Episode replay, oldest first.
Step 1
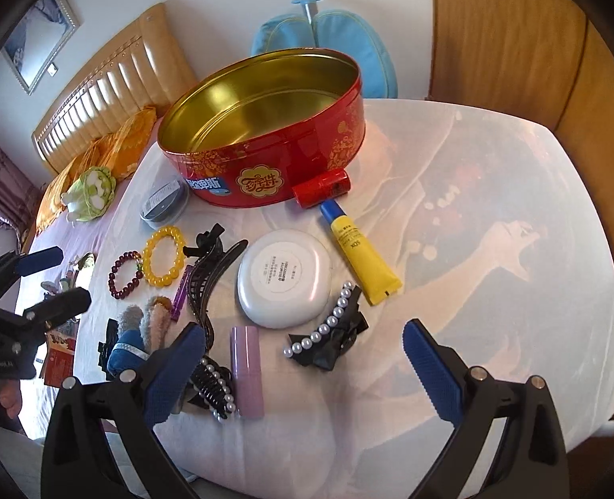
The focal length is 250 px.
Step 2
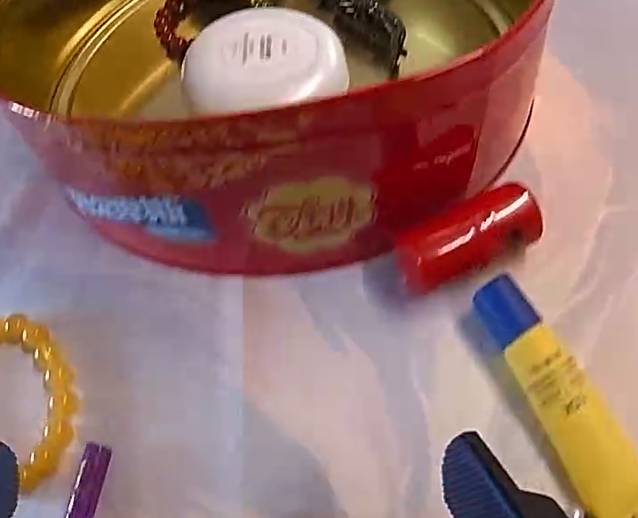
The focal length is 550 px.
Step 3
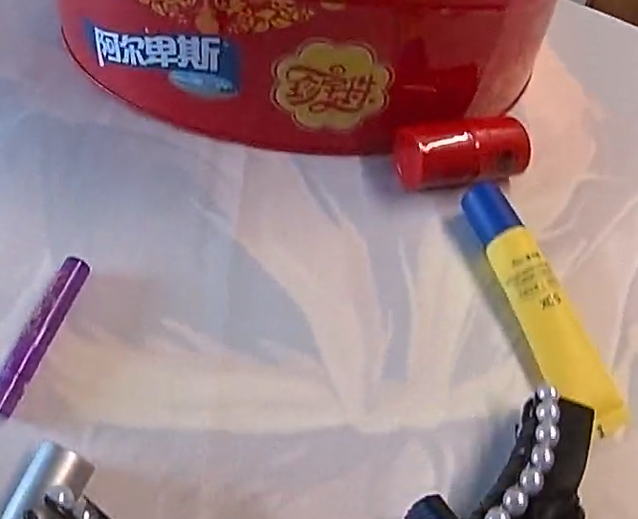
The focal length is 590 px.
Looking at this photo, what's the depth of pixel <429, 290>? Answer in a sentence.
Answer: Relative to the camera, pixel <429, 290> sits at a depth of 207 millimetres.
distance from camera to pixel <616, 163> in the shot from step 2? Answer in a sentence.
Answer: Relative to the camera, pixel <616, 163> in the shot from step 2 sits at a depth of 221 millimetres.
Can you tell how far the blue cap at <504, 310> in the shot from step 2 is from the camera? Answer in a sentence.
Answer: The blue cap at <504, 310> in the shot from step 2 sits 178 millimetres from the camera.
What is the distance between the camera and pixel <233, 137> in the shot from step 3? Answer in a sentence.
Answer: The camera is separated from pixel <233, 137> in the shot from step 3 by 234 millimetres.
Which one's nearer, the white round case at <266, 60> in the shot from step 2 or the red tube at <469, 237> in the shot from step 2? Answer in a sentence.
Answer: Of the white round case at <266, 60> in the shot from step 2 and the red tube at <469, 237> in the shot from step 2, nearest the camera position is the red tube.
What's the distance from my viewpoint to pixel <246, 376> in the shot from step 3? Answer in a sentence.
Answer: From the lens, pixel <246, 376> in the shot from step 3 is about 181 millimetres away.
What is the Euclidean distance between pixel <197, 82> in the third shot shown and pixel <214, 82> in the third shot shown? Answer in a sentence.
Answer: A straight line from pixel <197, 82> in the third shot shown to pixel <214, 82> in the third shot shown would be 7 millimetres long.
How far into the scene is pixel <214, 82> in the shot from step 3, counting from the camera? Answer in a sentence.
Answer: From the lens, pixel <214, 82> in the shot from step 3 is about 212 millimetres away.
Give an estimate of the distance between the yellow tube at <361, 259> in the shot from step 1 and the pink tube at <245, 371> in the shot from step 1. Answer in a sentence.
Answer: Going straight from the yellow tube at <361, 259> in the shot from step 1 to the pink tube at <245, 371> in the shot from step 1 covers 126 millimetres.
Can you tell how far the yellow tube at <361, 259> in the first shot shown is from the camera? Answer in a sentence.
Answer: In camera coordinates, the yellow tube at <361, 259> in the first shot shown has a depth of 194 millimetres.
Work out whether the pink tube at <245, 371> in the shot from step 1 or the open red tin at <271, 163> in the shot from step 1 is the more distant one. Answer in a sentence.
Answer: In terms of distance to the camera, between the pink tube at <245, 371> in the shot from step 1 and the open red tin at <271, 163> in the shot from step 1 the larger belongs to the open red tin.
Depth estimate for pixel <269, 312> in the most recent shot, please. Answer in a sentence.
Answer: By my estimate, pixel <269, 312> in the most recent shot is 195 millimetres from the camera.
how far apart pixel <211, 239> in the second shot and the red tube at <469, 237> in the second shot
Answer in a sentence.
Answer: The straight-line distance between pixel <211, 239> in the second shot and the red tube at <469, 237> in the second shot is 90 millimetres.
